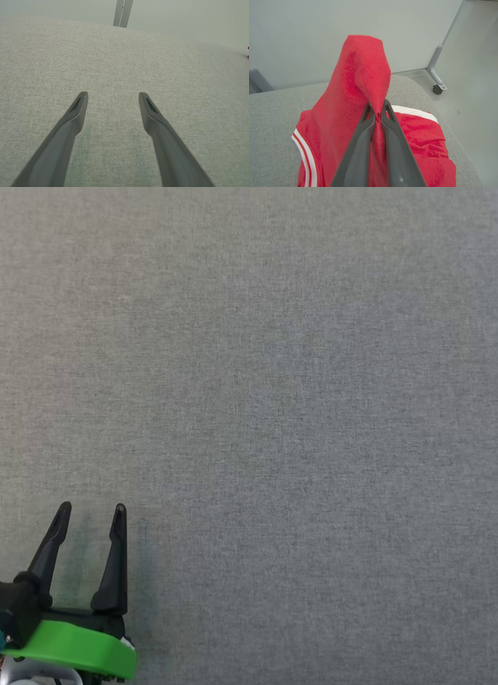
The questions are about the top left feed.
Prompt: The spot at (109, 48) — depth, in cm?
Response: 23.7 cm

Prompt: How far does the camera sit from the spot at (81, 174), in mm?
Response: 106 mm

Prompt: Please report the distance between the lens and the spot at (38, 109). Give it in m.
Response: 0.127 m

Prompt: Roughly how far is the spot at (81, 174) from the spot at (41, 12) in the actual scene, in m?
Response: 0.728 m

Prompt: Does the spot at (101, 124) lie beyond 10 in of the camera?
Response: no

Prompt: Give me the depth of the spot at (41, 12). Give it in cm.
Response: 54.0 cm

